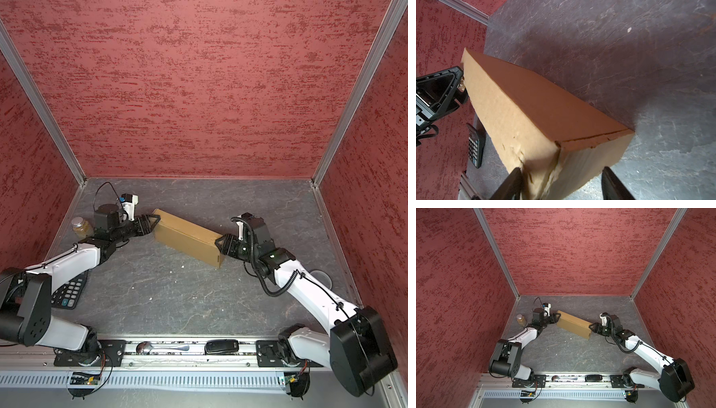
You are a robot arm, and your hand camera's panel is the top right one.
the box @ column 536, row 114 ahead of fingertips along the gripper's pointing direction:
1 inch
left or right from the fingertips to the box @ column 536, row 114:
Left
